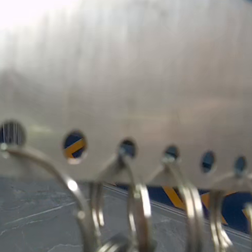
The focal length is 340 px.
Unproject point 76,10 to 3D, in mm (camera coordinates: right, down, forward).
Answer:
(-8, -16, 56)

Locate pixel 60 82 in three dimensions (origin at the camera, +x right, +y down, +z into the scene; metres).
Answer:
(-0.010, -0.006, 0.055)

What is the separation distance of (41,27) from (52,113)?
12mm

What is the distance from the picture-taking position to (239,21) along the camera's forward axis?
0.255ft

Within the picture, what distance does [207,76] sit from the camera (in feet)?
0.243

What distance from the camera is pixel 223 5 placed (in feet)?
0.246

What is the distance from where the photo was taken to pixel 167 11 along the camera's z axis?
0.222 feet

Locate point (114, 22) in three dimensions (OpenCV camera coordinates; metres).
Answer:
(-0.003, -0.015, 0.061)

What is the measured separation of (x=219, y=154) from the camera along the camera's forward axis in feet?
0.255

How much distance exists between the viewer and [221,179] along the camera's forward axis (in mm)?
79

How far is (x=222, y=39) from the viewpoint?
0.076 metres

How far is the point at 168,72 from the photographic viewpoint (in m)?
0.069

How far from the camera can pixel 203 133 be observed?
0.075 meters
